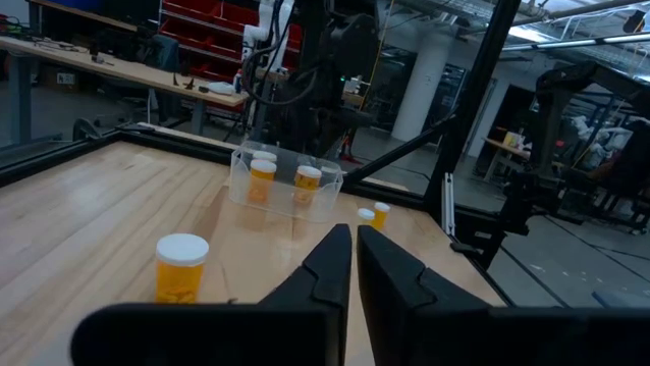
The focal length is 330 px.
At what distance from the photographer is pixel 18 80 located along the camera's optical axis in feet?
7.481

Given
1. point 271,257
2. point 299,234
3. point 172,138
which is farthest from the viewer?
point 172,138

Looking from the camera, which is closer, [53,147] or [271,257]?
[271,257]

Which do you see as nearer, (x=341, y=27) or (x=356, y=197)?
(x=341, y=27)

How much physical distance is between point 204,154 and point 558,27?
18.829ft

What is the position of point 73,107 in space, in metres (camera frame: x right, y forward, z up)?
(-2.614, 3.426, 0.785)

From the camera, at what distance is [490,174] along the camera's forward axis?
15.293ft

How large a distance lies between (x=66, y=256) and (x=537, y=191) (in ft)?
2.826

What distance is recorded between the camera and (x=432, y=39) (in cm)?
499.3

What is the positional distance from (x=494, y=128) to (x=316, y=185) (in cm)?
515.0

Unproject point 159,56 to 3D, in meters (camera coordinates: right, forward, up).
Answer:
(-1.371, 2.733, 1.046)

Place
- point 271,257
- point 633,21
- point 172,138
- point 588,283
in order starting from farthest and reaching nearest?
point 633,21
point 588,283
point 172,138
point 271,257

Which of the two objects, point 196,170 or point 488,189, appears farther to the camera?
point 488,189

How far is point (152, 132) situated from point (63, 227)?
433 mm

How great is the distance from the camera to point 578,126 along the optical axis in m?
3.948

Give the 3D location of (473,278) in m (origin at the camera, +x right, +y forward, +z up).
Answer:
(0.246, 0.542, -0.159)

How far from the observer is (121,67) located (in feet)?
7.176

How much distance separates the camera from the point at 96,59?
2.205 meters

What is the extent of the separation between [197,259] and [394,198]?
591 millimetres

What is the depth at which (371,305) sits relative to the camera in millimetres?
85

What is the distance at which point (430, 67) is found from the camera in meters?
5.045

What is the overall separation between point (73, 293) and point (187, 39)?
3596 mm

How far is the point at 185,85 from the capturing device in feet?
7.019
